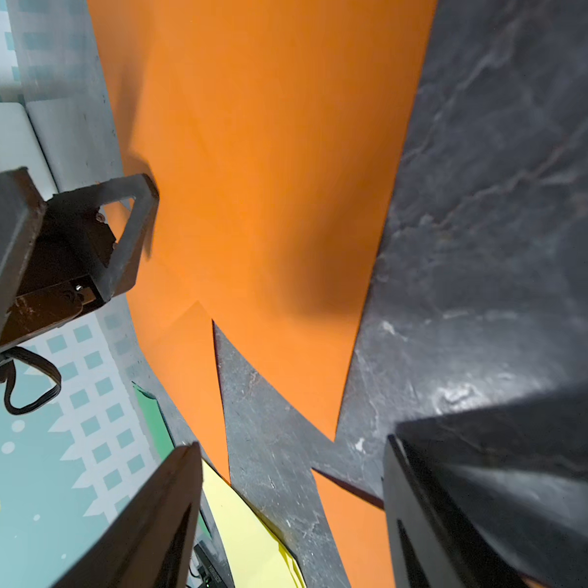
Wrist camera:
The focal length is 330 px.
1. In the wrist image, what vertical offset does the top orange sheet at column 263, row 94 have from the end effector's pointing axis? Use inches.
About 3.6 inches up.
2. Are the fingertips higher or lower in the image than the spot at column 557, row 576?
In the image, the fingertips appear higher than the spot at column 557, row 576.
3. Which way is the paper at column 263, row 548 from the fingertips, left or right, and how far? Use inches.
It comes to 0.7 inches to the left.
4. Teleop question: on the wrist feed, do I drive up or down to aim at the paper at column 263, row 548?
Down, in its own frame.
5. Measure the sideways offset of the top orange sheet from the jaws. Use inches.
Around 0.3 inches to the left.
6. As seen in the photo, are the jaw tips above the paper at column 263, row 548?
Yes.
